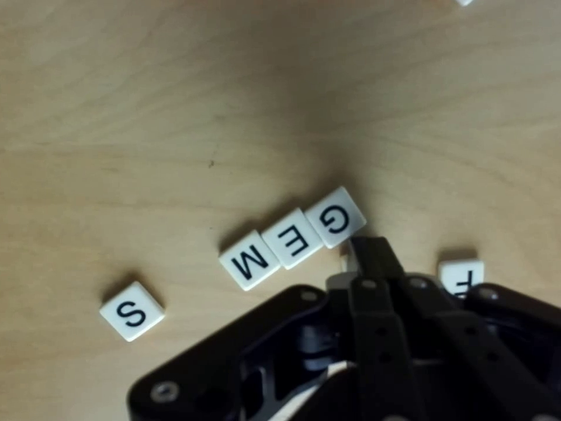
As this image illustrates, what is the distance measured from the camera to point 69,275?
0.559ft

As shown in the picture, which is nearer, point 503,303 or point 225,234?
point 503,303

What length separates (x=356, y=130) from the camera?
165mm

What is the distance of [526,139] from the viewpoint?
170mm

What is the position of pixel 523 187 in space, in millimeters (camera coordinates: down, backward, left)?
(-10, -175, -101)

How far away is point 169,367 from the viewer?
0.09 m

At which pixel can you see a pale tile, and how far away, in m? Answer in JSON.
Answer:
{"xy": [336, 218], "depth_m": 0.169}

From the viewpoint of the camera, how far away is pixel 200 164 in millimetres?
164

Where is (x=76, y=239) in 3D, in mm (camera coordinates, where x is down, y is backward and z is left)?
(11, -167, 78)

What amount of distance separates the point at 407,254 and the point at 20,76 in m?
0.16

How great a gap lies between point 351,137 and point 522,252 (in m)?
0.09

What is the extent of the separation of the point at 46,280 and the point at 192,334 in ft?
0.20

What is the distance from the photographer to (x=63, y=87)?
0.505 ft

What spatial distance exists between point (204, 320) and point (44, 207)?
0.07 m

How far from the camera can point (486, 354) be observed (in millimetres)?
89

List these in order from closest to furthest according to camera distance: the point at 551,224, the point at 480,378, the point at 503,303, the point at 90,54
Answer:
the point at 480,378 < the point at 503,303 < the point at 90,54 < the point at 551,224

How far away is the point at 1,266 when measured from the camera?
16.7 cm

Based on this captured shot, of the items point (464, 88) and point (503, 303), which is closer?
point (503, 303)
